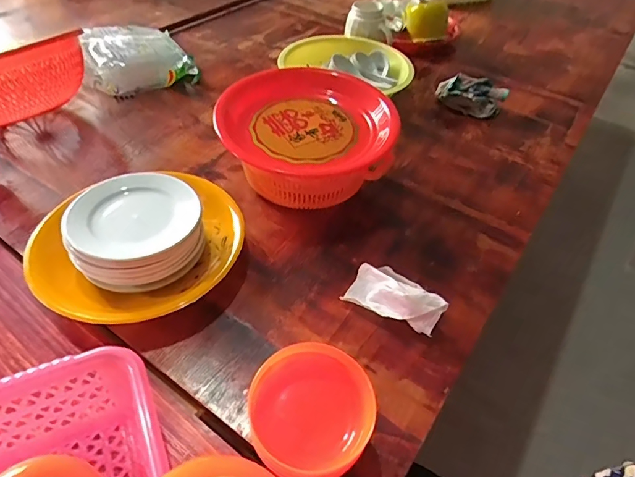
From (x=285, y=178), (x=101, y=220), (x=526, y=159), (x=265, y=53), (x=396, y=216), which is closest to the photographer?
(x=101, y=220)

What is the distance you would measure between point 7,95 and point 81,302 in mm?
359

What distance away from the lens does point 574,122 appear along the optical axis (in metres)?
0.836

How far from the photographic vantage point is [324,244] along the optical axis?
586 mm

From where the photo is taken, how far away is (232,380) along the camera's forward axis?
18.00 inches

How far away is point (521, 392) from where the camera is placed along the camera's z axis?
4.331 ft

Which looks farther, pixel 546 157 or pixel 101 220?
pixel 546 157

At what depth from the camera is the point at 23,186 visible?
25.45 inches

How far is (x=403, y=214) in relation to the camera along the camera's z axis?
2.080ft

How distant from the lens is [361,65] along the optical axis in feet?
2.672

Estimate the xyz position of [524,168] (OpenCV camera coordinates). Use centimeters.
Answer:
(34.4, -11.6, 72.2)

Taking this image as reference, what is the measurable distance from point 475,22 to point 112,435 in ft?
4.175

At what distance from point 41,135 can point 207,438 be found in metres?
0.624

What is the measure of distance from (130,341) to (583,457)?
223.7 centimetres

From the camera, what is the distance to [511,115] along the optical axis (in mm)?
804

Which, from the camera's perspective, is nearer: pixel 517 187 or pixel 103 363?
pixel 103 363

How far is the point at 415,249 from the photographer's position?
582mm

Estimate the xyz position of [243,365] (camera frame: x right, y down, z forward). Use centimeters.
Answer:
(-7.9, 13.6, 46.7)

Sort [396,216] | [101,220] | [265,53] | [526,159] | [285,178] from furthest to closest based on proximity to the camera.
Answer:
[265,53] > [526,159] > [396,216] > [285,178] > [101,220]

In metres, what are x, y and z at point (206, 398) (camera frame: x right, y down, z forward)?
(-0.114, 0.165, 0.447)

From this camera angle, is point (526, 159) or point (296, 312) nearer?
point (296, 312)

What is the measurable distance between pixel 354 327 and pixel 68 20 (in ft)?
3.445

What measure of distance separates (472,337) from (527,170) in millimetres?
360
